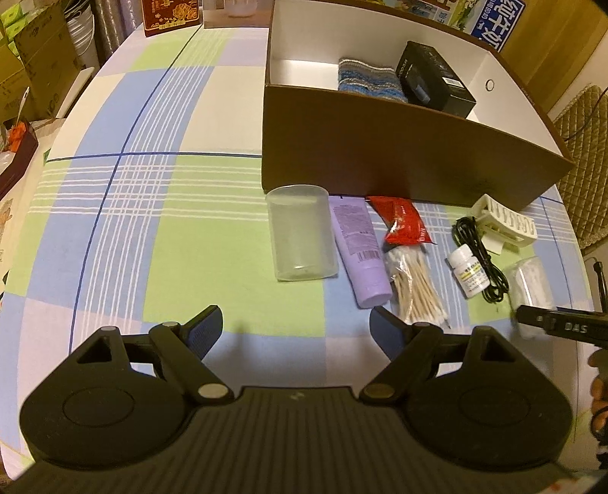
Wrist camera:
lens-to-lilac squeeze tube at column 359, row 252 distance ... 225mm
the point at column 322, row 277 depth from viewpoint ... 231mm
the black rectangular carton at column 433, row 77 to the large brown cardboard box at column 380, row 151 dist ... 170mm
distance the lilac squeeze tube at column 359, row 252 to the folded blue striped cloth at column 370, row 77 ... 248mm
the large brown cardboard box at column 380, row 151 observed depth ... 207mm
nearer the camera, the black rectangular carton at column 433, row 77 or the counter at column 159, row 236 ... the counter
